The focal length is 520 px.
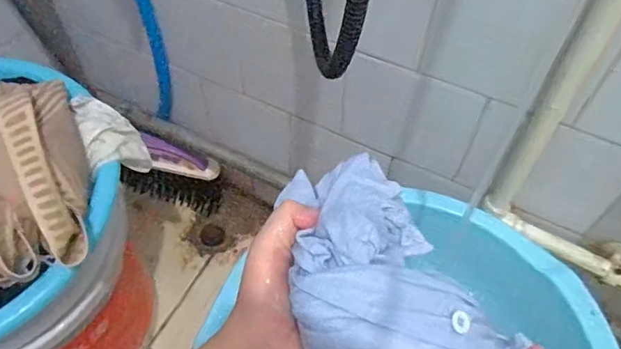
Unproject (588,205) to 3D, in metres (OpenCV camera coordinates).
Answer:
(0.294, 0.032, 0.568)

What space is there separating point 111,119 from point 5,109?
0.124 meters

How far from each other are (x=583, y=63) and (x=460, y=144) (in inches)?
7.30

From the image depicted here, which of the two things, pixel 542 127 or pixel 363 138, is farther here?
pixel 363 138

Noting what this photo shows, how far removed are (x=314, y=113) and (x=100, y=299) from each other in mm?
334

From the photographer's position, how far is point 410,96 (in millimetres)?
566

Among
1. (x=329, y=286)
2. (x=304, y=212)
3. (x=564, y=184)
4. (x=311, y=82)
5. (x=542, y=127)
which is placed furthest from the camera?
(x=311, y=82)

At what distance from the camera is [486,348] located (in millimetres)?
307

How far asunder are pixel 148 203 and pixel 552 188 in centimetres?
64.6

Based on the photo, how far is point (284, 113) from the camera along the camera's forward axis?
0.695 meters

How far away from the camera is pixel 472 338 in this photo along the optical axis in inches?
12.03

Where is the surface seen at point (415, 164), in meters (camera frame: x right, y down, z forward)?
(0.133, -0.013, 0.673)

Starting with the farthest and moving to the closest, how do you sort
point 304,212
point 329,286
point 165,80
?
point 165,80 → point 304,212 → point 329,286

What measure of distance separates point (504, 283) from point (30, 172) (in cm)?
44.9

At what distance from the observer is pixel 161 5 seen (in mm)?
648

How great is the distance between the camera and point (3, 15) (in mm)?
714

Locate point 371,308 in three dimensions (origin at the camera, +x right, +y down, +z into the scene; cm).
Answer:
(3.3, 7.3, 28.7)

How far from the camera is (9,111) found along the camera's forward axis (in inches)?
17.07

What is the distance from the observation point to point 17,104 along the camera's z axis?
1.429 feet

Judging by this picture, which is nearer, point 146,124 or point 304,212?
point 304,212

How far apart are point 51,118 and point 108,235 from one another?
0.143 metres

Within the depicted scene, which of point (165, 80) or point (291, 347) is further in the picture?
point (165, 80)

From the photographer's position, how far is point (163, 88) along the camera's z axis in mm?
773
